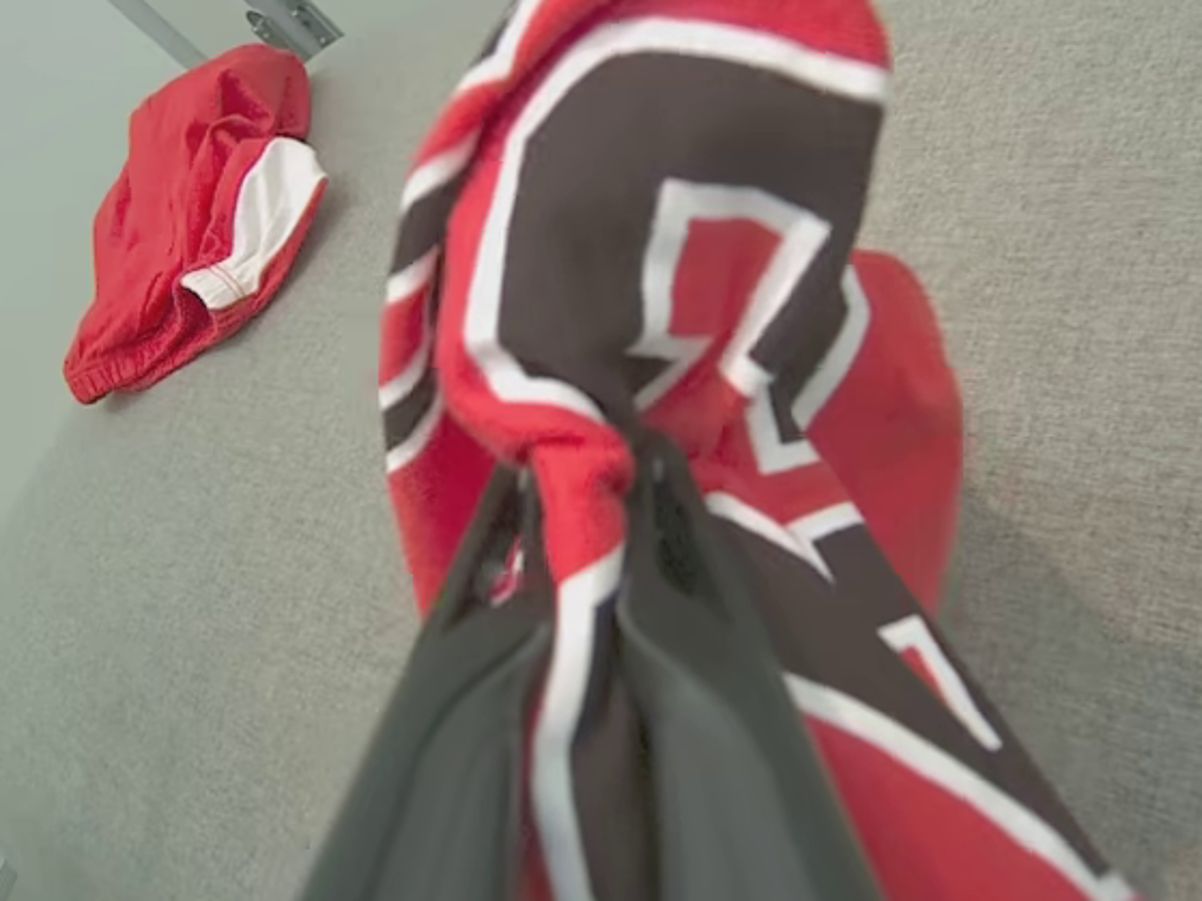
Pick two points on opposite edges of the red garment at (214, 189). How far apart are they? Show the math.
Physical size ≈ 19.9 cm
Opposite edges: (142, 389), (266, 47)
Size in the image = √((266 - 142)² + (389 - 47)²) = 364 px
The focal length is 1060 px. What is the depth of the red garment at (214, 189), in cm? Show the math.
Depth = focal length · physical size / size in the image = 1060 · 19.9 / 364 = 58.0 cm
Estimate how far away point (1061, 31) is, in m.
0.317
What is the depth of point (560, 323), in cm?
8.6
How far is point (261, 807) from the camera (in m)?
0.357
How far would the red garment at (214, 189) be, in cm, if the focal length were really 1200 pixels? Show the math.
Depth = focal length · physical size / size in the image = 1200 · 19.9 / 364 = 65.6 cm
